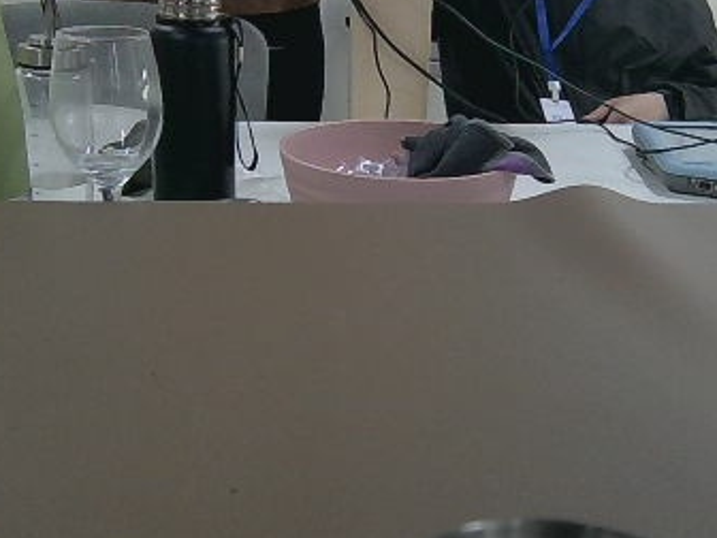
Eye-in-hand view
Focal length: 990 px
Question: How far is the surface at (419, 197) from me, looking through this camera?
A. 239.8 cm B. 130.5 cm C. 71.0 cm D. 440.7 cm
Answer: C

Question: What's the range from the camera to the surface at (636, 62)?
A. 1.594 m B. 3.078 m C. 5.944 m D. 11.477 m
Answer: A

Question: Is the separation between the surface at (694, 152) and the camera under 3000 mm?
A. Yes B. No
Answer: A

